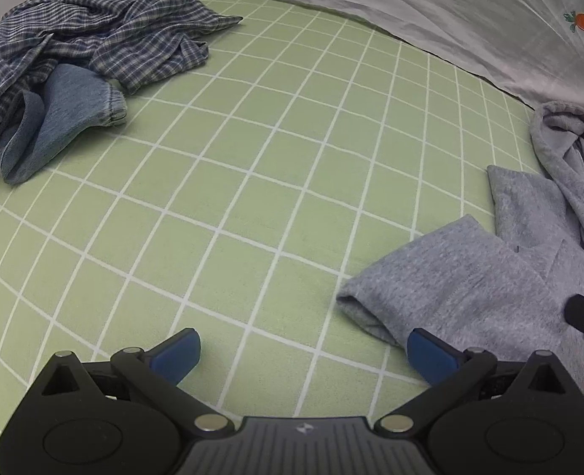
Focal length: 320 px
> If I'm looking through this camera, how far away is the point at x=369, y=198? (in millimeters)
207
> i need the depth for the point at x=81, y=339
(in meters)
0.144
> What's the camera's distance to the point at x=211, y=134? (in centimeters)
21.9
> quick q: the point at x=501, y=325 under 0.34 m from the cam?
Yes
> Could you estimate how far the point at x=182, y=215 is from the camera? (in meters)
0.186
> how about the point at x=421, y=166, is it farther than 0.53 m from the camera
No
